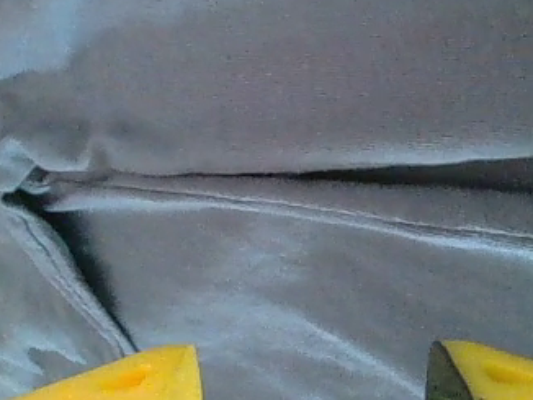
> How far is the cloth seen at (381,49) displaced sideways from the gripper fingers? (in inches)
right 0.7 in
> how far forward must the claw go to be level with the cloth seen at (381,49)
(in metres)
0.083 m
